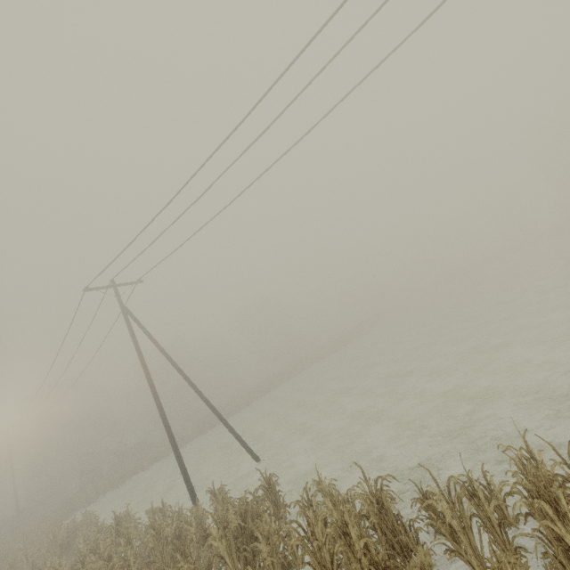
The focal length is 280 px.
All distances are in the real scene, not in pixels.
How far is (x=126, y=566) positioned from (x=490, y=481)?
408 inches

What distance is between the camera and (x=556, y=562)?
4.02 m

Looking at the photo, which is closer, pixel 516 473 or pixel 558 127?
pixel 516 473

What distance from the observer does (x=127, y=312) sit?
15430mm

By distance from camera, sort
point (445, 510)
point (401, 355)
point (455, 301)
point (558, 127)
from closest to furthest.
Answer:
point (445, 510) < point (401, 355) < point (455, 301) < point (558, 127)

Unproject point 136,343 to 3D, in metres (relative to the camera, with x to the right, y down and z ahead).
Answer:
(-7.77, 3.06, 14.93)

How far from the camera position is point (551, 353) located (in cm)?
1188

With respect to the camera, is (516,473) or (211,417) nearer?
(516,473)

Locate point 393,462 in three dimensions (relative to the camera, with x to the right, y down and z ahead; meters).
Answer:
(3.81, 6.26, 10.04)

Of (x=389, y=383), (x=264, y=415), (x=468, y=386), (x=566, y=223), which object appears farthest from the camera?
(x=566, y=223)

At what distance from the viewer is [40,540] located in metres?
21.9

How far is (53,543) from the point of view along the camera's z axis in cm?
1579

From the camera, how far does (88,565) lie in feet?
31.3

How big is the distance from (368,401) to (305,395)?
11.9m

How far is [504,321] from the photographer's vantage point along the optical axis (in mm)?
19188

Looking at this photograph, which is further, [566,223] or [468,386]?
[566,223]

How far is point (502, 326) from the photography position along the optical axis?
1850cm
